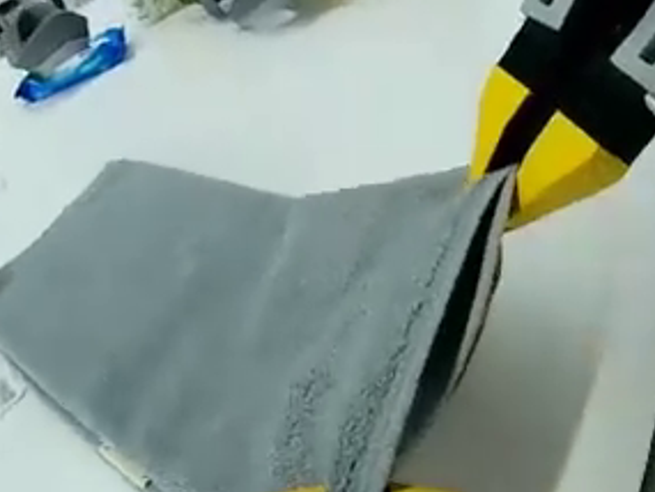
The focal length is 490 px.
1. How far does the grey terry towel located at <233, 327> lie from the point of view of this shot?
0.244 metres.
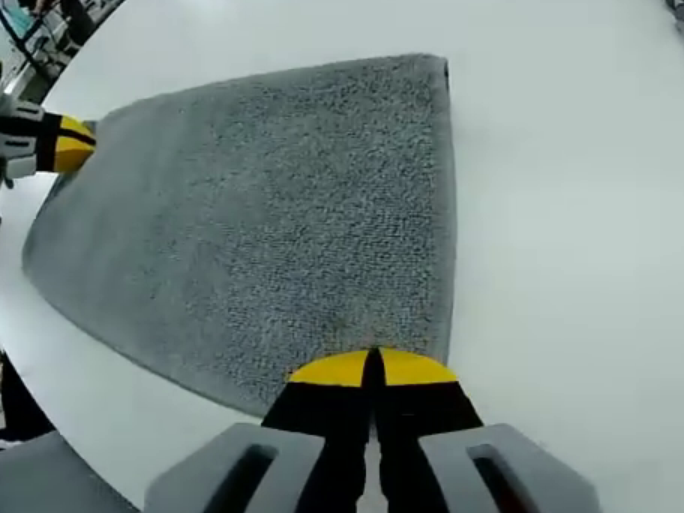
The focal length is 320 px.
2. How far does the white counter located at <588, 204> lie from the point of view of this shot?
0.125 metres.
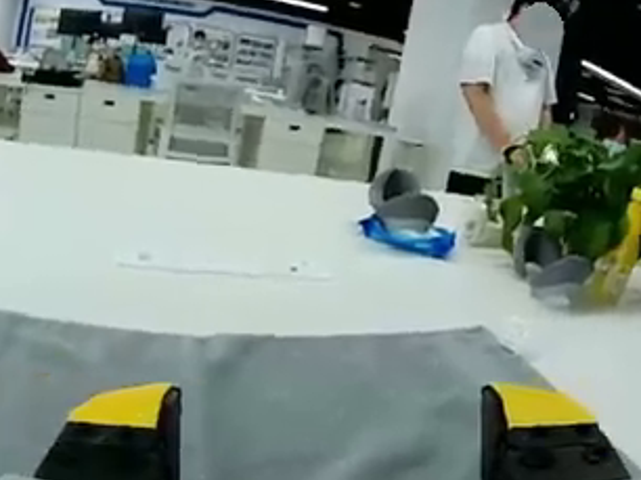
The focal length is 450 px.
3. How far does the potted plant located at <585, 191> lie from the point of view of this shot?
0.671 metres.
